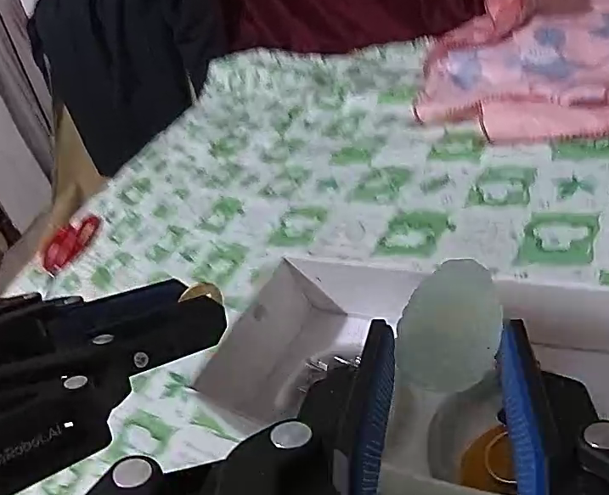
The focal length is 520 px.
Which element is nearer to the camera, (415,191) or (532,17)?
(415,191)

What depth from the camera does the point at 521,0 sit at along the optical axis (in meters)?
0.47

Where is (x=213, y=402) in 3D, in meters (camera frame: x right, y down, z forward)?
(-0.044, 0.069, 0.230)

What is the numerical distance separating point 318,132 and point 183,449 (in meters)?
0.33

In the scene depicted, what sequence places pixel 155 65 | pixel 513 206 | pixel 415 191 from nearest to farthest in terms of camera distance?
pixel 513 206 → pixel 415 191 → pixel 155 65

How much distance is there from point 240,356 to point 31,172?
9.164ft

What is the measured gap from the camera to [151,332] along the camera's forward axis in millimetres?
165

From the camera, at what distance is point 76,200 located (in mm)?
1119

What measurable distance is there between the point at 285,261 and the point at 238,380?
7.0cm

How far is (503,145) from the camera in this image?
35.3 centimetres

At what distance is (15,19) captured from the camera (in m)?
2.17

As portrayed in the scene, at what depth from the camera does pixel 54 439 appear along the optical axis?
112 millimetres

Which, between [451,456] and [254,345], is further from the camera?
[254,345]

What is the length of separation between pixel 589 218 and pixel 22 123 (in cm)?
286.8

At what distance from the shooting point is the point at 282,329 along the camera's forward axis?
0.952 ft

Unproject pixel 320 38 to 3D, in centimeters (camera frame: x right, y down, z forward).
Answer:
(1.2, -27.5, 65.8)

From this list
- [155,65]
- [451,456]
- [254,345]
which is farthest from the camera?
[155,65]

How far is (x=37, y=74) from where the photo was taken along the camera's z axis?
2348 mm

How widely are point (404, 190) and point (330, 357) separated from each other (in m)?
0.14

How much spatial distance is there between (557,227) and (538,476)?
240mm

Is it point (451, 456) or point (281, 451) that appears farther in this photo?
point (451, 456)

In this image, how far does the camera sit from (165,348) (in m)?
0.17

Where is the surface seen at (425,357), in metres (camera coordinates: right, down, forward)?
(0.029, 0.028, 0.126)
